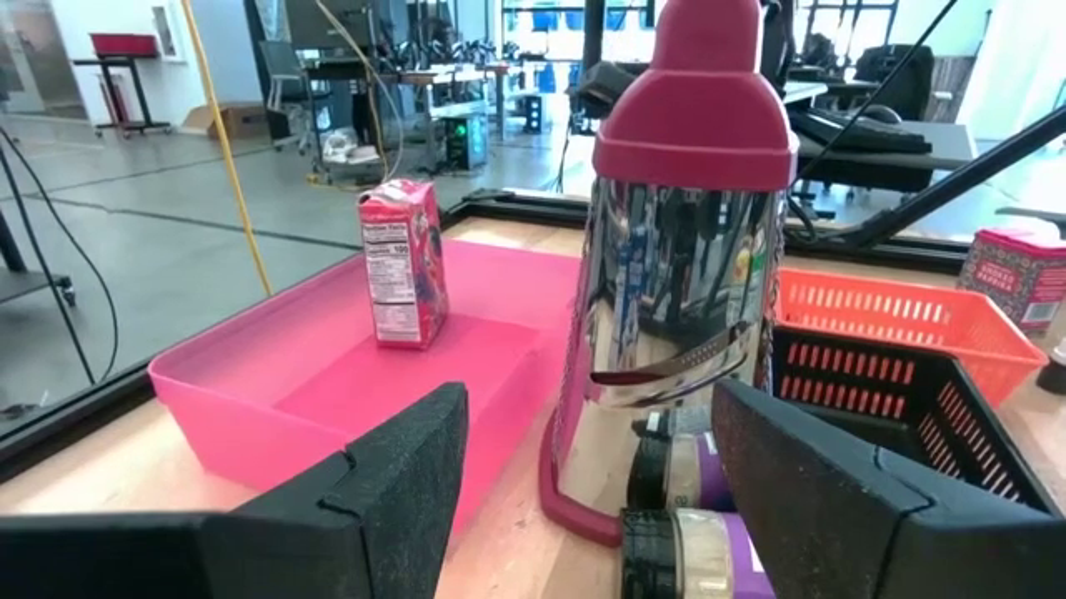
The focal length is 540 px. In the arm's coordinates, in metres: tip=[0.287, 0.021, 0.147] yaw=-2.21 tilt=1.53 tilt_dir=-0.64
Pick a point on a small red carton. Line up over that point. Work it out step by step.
Small red carton: at (402, 263)
Spot straight below the gripper: below the image
Gap right in the image ≈ -0.106 m
Gap up in the image ≈ 0.276 m
Image right, in the arm's axes = (cos(yaw), sin(yaw)) = (cos(-2.21), sin(-2.21)) = (-0.597, -0.803)
Image up, in the arm's axes = (-sin(yaw), cos(yaw)) = (0.803, -0.597)
Move = gap right × image right + gap up × image up = -0.106 × (-0.597, -0.803) + 0.276 × (0.803, -0.597) = (0.285, -0.080) m
New position = tip + move = (0.287, 0.021) + (0.285, -0.080) = (0.572, -0.059) m
Distance to move = √(0.285² + (-0.080)²) = 0.296 m
Already lined up (within 0.02 m)? 0.296 ≥ 0.02, so no
